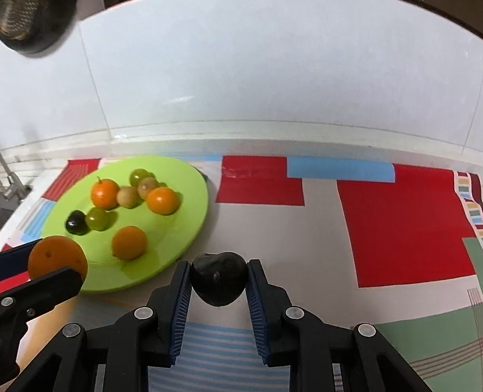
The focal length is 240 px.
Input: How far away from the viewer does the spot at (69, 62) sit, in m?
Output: about 0.262 m
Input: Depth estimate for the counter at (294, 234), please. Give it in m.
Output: about 0.248 m
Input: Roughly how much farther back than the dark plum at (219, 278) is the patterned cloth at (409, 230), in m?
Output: about 0.130 m
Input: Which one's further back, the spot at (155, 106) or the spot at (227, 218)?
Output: the spot at (155, 106)
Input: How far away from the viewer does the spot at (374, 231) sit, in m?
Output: about 0.242 m
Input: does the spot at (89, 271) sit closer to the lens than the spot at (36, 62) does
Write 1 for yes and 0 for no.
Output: 1
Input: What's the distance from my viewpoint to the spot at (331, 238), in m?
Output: about 0.242 m
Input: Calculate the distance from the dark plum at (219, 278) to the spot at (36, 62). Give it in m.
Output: about 0.451 m
